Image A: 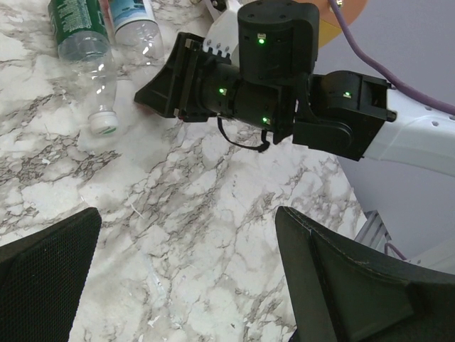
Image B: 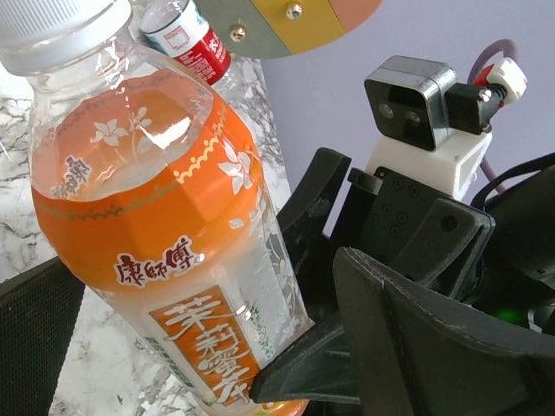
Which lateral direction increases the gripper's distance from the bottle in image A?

right

